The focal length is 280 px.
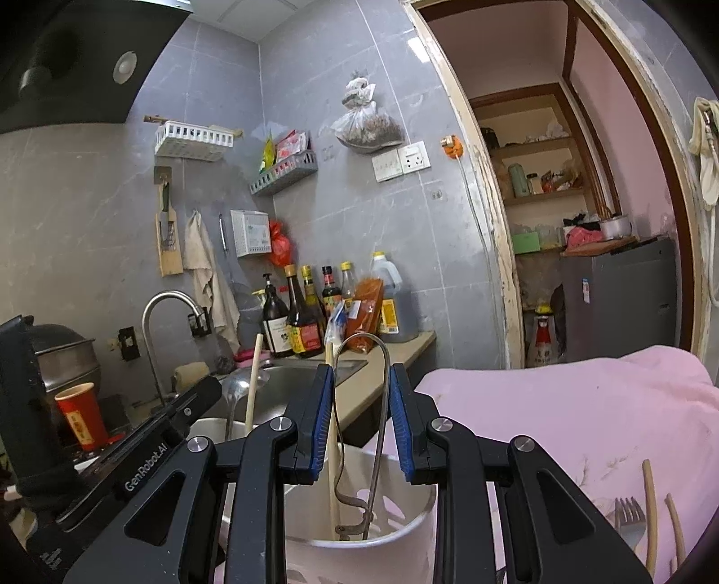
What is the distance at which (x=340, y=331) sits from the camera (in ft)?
2.448

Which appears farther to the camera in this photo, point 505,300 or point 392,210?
point 392,210

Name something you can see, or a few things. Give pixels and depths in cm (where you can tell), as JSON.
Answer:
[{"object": "red cup", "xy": [83, 418]}, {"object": "bent wire utensil", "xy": [382, 404]}, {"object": "fork", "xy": [627, 521]}, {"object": "pot", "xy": [68, 360]}, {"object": "white holder", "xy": [405, 530], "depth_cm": 6.4}, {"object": "pink cloth", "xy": [584, 404]}]

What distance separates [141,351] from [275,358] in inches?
16.22

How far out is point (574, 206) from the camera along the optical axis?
141.4 centimetres

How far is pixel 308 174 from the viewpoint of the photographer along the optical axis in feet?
2.934

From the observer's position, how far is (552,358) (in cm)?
134.5

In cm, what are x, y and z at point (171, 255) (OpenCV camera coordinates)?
(-52.6, -12.6, 65.1)

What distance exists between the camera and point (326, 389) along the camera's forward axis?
0.105 meters

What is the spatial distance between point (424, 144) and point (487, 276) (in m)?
0.409

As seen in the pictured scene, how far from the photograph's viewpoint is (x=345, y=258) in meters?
0.888

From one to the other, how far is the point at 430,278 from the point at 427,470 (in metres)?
0.721

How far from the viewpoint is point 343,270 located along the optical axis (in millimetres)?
862

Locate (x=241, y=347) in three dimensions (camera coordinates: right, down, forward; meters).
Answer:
(-0.358, 0.145, 0.797)

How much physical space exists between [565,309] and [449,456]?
5.253 ft

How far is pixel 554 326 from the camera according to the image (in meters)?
1.378

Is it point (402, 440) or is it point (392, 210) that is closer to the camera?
point (402, 440)

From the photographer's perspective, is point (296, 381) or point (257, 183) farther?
point (257, 183)
